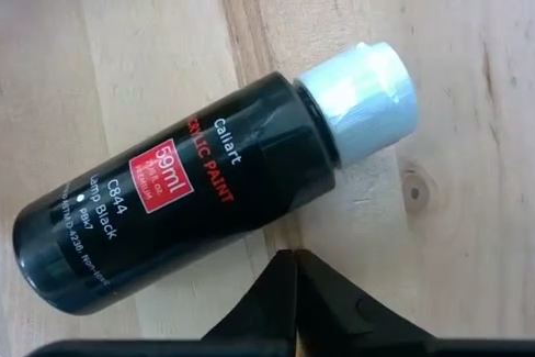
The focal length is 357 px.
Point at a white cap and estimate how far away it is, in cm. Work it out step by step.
Location: (363, 92)
Opposite edges: (339, 54), (388, 144)
Size in the image = sqrt((388 - 339)^2 + (144 - 54)^2) = 102 px
Physical size ≈ 2.2 cm
Depth = focal length * physical size / size in the image = 357 * 2.2 / 102 = 7.7 cm
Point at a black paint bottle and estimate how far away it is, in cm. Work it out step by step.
Location: (183, 198)
Opposite edges: (24, 277), (408, 74)
Size in the image = sqrt((408 - 24)^2 + (277 - 74)^2) = 434 px
Physical size ≈ 8.9 cm
Depth = focal length * physical size / size in the image = 357 * 8.9 / 434 = 7.3 cm
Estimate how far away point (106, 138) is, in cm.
10.3
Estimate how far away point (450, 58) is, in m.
0.10
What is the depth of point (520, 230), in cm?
9.7
